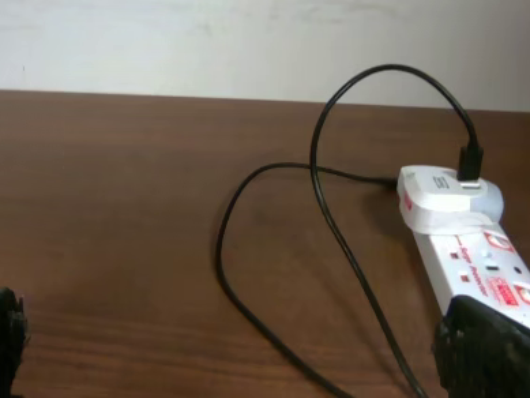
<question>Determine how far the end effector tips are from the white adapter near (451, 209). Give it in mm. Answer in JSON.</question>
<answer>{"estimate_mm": 285}</answer>
